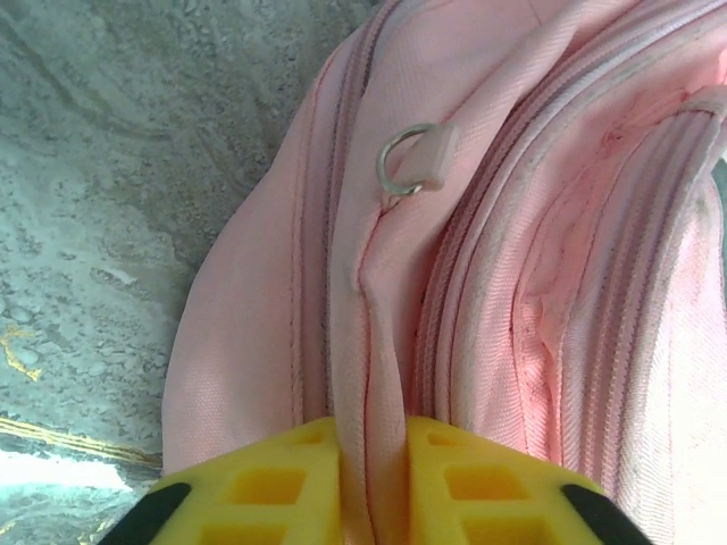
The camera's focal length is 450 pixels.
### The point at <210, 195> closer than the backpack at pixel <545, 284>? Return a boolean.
false

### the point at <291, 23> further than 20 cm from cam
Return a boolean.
false

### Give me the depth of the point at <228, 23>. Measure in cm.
Maybe 11.6 cm.

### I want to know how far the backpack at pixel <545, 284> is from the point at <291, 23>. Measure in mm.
Approximately 100 mm.

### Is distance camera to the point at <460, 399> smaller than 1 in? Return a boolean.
false

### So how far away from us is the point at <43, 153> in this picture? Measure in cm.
Approximately 10.1 cm.

